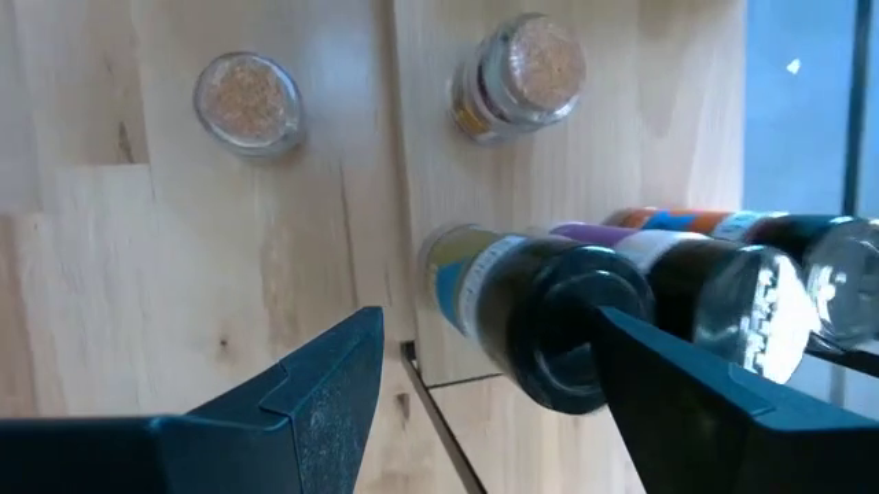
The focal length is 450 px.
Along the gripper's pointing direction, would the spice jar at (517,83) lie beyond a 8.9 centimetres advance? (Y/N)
N
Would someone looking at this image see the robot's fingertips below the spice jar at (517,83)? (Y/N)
Y
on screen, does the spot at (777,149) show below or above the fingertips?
above
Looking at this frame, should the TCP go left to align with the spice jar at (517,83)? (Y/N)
N
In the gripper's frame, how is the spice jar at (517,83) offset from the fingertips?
right: 1.2 centimetres; up: 5.5 centimetres; forward: 6.2 centimetres
